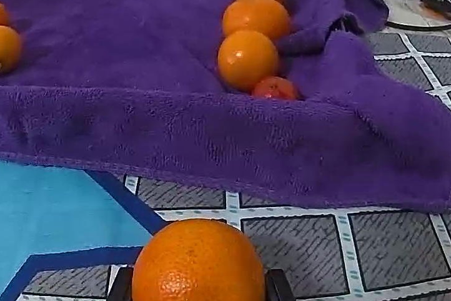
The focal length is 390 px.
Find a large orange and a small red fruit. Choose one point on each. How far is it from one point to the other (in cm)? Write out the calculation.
Large orange: at (198, 298), depth: about 9.2 cm
Small red fruit: at (272, 87), depth: about 16.6 cm
Gap across the image: about 7.8 cm
Depth gap = 16.6 - 9.2 = 7.4 cm
Total distance = sqrt(gap across the image^2 + depth gap^2) = sqrt(7.8^2 + 7.4^2) = 10.8 cm
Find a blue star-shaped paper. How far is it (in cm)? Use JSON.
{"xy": [4, 223], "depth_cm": 15.1}
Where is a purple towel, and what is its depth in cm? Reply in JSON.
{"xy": [91, 106], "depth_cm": 14.6}
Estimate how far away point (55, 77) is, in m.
0.214
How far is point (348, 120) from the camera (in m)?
0.130
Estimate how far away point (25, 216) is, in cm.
15.3
